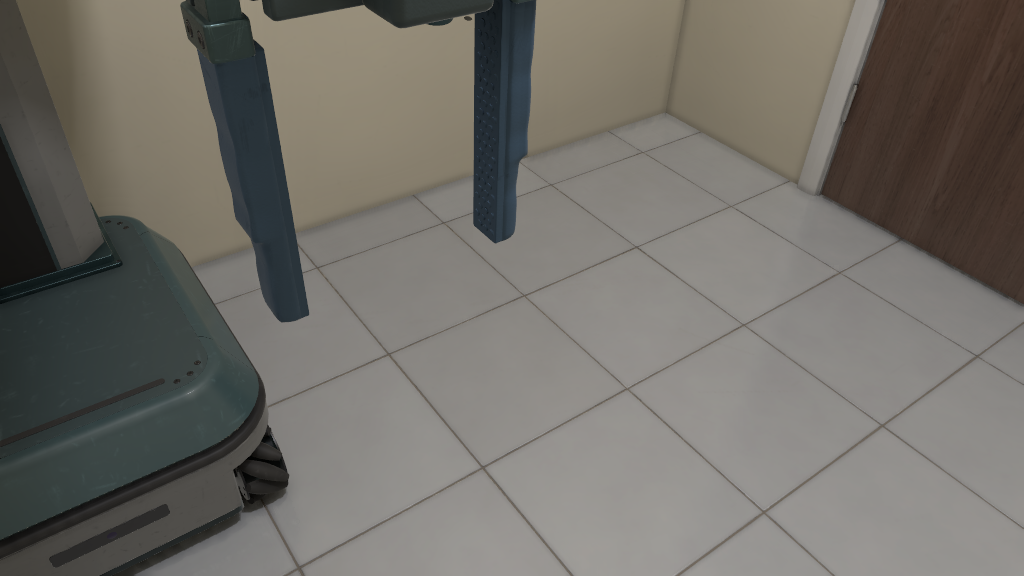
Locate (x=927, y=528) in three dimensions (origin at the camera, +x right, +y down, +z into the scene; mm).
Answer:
(630, 364, 1163)

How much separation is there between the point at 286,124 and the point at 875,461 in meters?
1.25

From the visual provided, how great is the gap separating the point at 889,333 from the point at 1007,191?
0.38 meters

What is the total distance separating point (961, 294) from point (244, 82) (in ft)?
5.68

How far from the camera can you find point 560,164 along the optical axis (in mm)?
1976

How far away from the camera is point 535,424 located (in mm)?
1293

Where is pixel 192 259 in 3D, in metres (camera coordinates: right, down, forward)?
(-0.658, -0.059, 1.580)

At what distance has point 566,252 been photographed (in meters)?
1.68

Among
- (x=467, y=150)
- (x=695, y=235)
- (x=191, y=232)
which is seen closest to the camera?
(x=191, y=232)

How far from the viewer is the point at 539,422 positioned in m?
1.30

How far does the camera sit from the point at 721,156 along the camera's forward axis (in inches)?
80.30

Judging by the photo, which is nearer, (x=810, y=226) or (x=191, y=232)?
(x=191, y=232)

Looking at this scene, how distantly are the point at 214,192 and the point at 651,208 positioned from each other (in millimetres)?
972

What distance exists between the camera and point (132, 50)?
130.0 centimetres

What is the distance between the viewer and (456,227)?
5.698 feet

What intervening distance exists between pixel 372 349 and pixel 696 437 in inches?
23.56

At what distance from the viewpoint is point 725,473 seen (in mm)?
1229

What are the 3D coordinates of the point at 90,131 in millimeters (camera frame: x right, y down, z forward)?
(-730, -271, 1330)

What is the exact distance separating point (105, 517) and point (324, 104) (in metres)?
0.91

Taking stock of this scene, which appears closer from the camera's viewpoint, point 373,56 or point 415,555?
point 415,555

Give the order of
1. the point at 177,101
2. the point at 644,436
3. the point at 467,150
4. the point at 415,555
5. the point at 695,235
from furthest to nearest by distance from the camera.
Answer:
the point at 467,150 > the point at 695,235 > the point at 177,101 > the point at 644,436 > the point at 415,555

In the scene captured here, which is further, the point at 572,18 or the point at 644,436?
the point at 572,18

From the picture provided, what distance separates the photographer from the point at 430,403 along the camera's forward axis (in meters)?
1.32
